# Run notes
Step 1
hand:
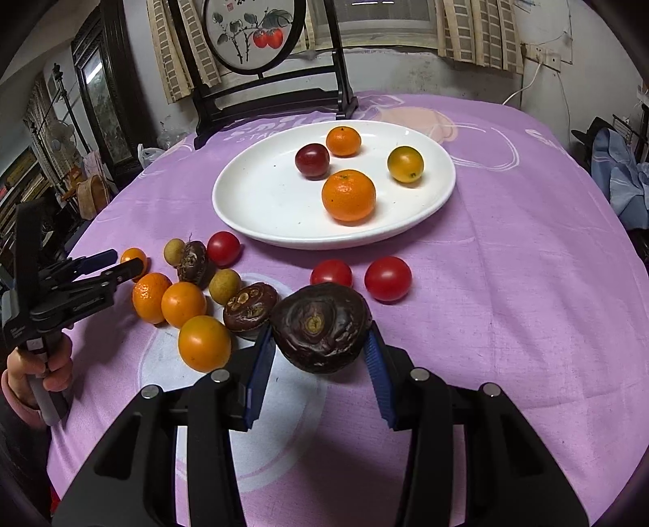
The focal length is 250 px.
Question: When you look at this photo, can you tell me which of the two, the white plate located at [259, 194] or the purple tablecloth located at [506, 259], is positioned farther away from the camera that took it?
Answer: the white plate

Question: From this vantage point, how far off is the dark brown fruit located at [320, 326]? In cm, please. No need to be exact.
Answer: 11 cm

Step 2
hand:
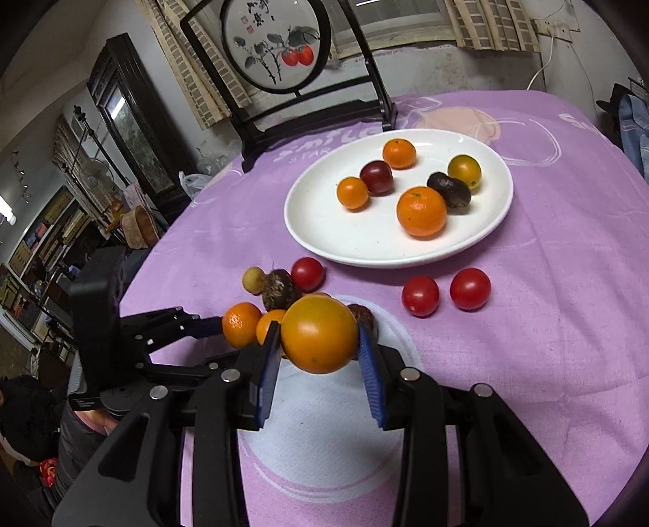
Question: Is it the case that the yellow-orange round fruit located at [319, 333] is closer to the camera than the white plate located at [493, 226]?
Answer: yep

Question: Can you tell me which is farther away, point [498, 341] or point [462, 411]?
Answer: point [498, 341]

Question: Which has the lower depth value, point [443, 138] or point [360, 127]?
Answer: point [443, 138]

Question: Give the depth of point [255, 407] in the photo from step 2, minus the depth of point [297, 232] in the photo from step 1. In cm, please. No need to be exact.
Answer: -15 cm

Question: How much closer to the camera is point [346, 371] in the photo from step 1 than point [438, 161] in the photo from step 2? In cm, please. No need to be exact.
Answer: 14 cm

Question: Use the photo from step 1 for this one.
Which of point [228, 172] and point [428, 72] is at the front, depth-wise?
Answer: point [228, 172]

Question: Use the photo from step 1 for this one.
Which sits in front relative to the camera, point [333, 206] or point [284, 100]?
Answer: point [333, 206]

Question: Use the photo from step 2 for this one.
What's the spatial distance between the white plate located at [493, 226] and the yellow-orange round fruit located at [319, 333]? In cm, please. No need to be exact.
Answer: 15 cm

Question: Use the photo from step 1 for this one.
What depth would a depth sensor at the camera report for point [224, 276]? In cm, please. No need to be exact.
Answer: 18 cm

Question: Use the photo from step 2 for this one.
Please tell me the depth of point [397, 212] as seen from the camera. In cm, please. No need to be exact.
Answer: 21 cm

